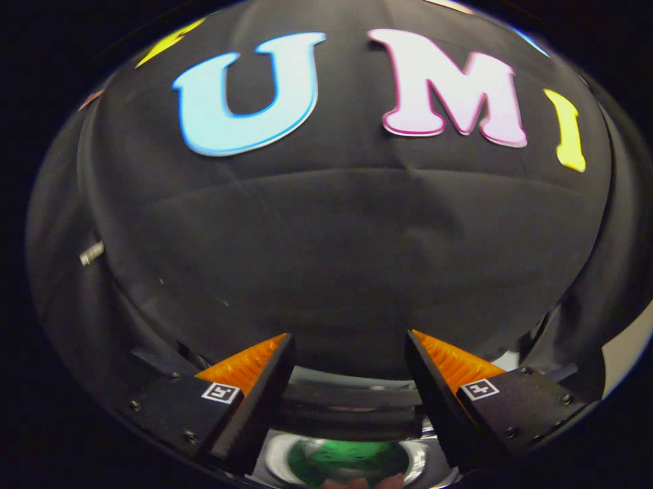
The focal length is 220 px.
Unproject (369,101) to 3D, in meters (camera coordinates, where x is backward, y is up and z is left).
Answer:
(-0.316, 0.297, -0.067)

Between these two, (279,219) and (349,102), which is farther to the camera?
(279,219)

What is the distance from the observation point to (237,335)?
1.948ft

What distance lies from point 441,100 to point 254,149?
0.37m

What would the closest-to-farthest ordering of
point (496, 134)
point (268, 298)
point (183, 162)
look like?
1. point (496, 134)
2. point (183, 162)
3. point (268, 298)

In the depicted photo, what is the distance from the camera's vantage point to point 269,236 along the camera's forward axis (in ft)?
1.55

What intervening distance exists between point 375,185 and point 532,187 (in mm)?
400

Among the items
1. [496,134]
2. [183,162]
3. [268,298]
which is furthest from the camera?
[268,298]

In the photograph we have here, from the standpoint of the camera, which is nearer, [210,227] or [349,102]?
[349,102]

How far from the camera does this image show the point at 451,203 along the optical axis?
0.40 meters

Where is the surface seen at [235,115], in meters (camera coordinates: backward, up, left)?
(-0.341, 0.292, 0.187)

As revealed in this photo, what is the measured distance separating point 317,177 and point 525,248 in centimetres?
56.7

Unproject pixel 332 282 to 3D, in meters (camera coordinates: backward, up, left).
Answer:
(-0.504, -0.099, -0.014)

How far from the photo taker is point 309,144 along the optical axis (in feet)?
1.21

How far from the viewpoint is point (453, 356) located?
98 mm

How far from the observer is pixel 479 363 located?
83mm

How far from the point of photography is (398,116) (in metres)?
0.33

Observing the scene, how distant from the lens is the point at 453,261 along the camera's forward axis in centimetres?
45.7

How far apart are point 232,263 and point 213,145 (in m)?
0.32

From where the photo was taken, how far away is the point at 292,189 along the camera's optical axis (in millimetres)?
417

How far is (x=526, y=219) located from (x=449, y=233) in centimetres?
24.0

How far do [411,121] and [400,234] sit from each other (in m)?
0.27

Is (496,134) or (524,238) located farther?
(524,238)
